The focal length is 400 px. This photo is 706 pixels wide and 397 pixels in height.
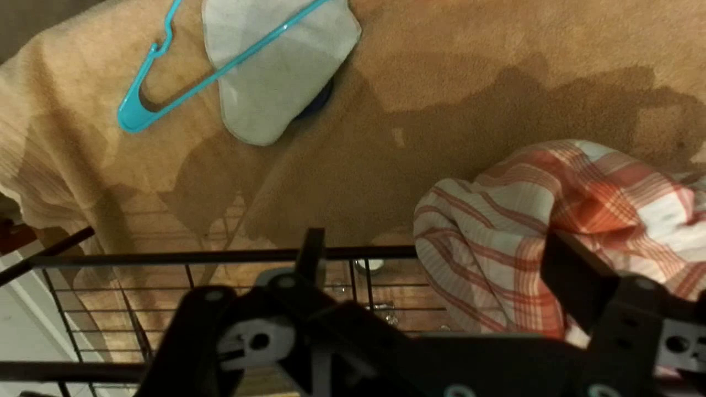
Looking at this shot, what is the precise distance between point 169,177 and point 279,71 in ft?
0.75

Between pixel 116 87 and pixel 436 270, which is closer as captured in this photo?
pixel 436 270

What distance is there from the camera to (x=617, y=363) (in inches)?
3.04

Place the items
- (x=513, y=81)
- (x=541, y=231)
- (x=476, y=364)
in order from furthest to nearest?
(x=513, y=81) → (x=541, y=231) → (x=476, y=364)

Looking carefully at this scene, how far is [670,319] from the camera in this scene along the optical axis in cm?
10.9

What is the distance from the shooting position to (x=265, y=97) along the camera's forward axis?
49.4 centimetres

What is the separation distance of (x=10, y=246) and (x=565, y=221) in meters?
1.43

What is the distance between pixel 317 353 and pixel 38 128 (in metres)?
0.64

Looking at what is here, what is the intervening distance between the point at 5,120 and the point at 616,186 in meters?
0.74

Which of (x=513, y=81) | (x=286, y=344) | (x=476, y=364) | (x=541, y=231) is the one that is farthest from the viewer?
(x=513, y=81)

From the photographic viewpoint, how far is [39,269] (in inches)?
18.75

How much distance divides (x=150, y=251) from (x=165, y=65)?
27.8 centimetres

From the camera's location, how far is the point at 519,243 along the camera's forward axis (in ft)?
1.03

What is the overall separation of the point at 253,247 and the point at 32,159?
335mm

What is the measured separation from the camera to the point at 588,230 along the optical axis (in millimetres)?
321

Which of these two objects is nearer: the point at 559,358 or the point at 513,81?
the point at 559,358

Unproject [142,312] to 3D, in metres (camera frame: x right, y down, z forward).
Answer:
(-0.323, 0.171, 0.614)

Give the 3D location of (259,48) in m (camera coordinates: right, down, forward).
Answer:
(-0.113, -0.179, 0.477)

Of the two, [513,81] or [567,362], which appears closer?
[567,362]

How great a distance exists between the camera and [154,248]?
2.012 ft

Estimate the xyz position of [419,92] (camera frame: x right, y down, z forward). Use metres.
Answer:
(0.076, -0.128, 0.481)

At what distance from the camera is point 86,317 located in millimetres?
635

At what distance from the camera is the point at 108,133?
561 mm
